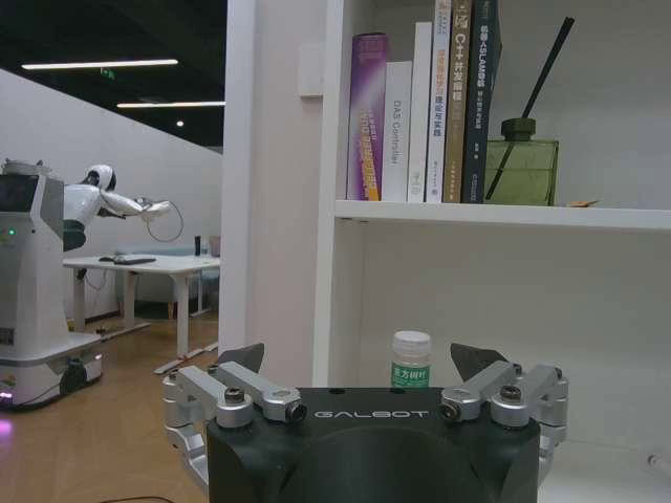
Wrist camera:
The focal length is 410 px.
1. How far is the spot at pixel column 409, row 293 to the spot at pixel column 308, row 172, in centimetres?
Roughly 26.9 centimetres
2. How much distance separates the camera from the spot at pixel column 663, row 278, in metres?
Roughly 0.594 metres
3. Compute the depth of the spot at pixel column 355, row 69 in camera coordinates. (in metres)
Roughly 0.495 metres
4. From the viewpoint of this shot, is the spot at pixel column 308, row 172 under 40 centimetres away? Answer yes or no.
No
